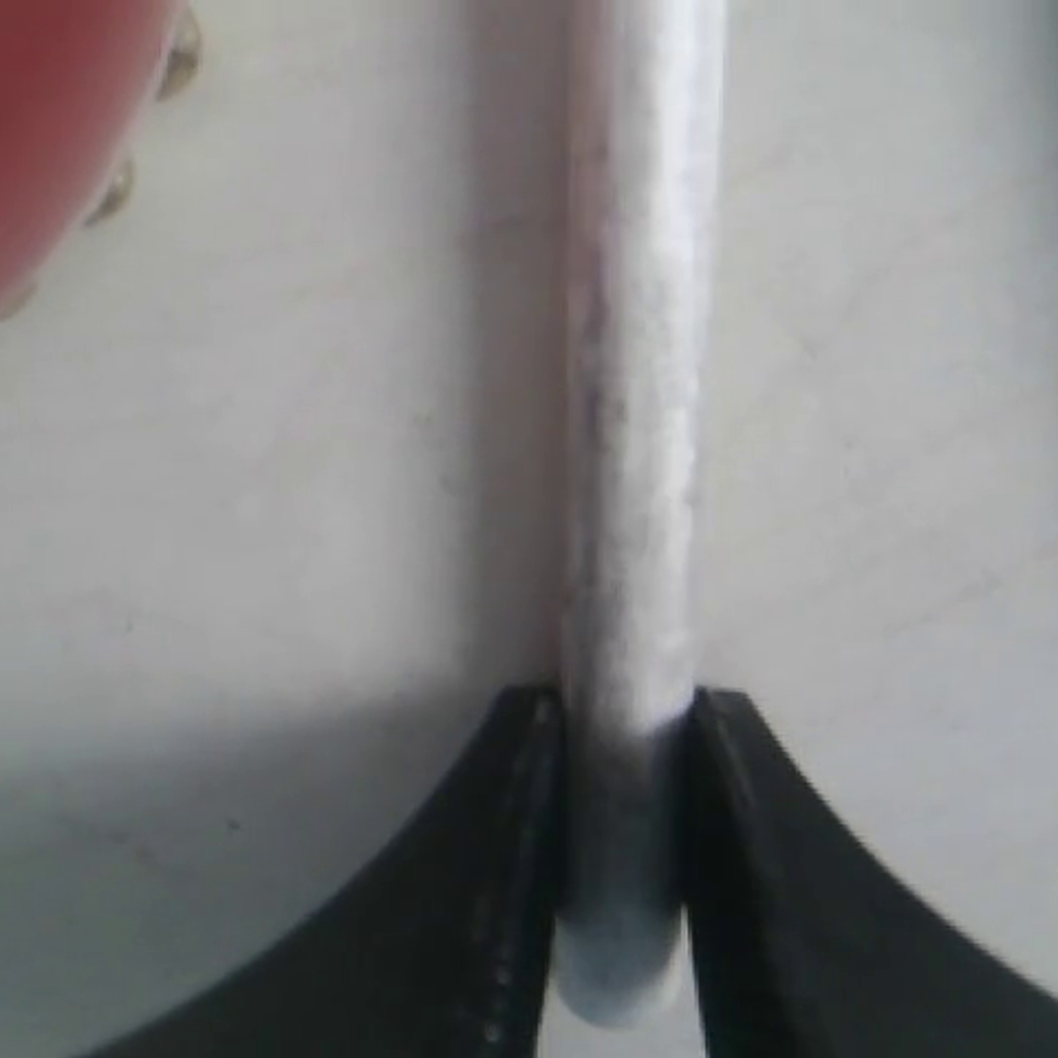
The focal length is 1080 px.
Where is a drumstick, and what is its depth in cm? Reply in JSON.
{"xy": [651, 56], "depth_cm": 9.4}
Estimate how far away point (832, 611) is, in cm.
11.8
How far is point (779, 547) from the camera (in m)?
0.116
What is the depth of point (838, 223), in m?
0.108
